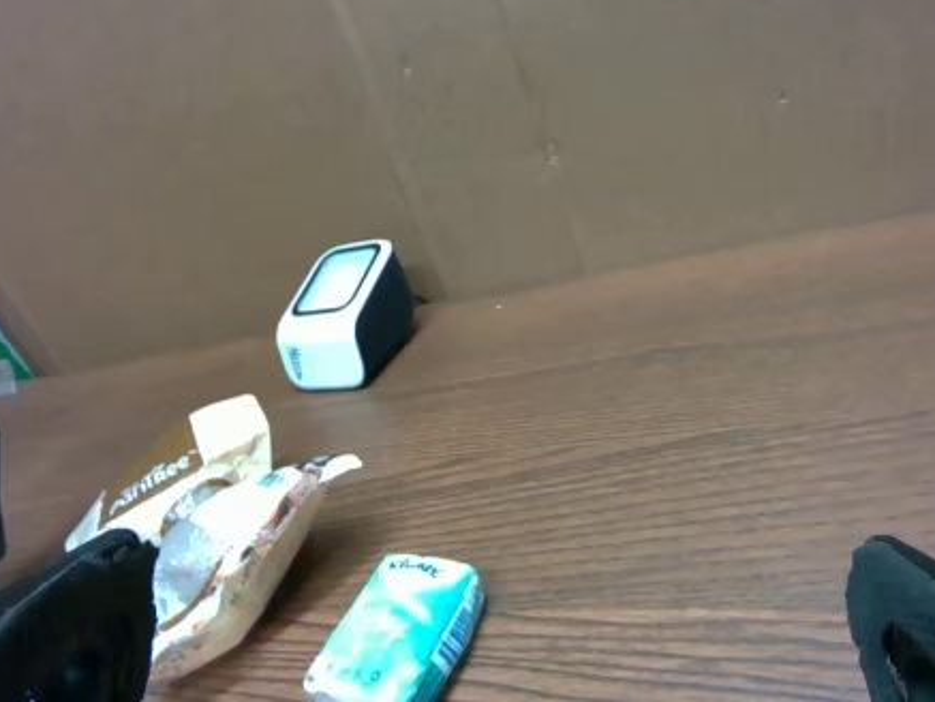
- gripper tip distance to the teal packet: 231 millimetres.
